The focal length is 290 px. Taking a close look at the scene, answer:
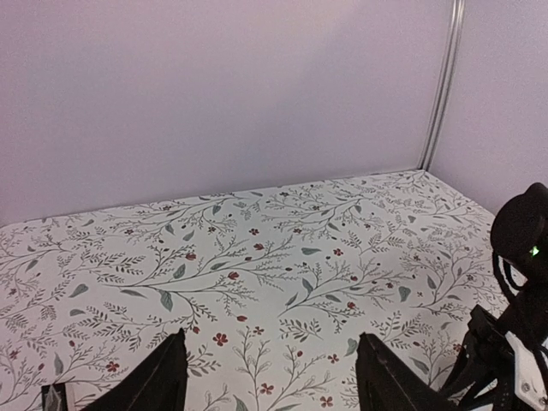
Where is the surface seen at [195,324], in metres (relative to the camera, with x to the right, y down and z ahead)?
(-0.090, 0.145, 0.318)

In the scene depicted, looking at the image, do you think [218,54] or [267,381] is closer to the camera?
[267,381]

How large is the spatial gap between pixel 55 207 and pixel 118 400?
1.824 feet

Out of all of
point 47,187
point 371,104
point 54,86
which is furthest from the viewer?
point 371,104

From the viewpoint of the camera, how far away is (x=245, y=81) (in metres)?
0.507

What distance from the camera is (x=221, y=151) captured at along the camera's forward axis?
0.558 m

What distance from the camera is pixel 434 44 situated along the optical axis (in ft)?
2.110

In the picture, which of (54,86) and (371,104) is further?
(371,104)

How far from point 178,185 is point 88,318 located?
0.316 metres

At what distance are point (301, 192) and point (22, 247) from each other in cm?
56.1

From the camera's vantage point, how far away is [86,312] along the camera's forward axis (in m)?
0.303

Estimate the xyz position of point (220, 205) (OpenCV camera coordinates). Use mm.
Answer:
(-96, 8, 547)

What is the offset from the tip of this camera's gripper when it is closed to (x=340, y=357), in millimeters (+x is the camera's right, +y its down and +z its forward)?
(78, 124, 199)

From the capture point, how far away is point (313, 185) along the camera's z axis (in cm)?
65.4

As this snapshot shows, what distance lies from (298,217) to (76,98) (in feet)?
1.466

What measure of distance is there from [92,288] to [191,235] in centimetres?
18.0

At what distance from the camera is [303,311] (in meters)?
0.350

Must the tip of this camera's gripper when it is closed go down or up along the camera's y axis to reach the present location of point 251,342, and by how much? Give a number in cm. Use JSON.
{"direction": "down", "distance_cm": 10.8}

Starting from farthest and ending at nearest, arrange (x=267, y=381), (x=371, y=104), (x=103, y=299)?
1. (x=371, y=104)
2. (x=103, y=299)
3. (x=267, y=381)

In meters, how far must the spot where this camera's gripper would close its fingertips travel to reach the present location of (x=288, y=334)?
0.248

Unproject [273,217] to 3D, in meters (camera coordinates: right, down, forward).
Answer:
(0.004, 0.030, 0.525)

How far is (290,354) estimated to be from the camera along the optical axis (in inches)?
11.54

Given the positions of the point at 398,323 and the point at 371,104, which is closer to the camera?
the point at 398,323

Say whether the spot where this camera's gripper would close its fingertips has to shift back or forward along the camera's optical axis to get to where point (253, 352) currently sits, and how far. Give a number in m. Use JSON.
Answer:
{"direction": "forward", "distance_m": 0.200}

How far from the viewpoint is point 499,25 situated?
510 millimetres

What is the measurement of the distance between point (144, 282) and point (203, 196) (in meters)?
0.245

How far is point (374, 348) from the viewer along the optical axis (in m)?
0.079
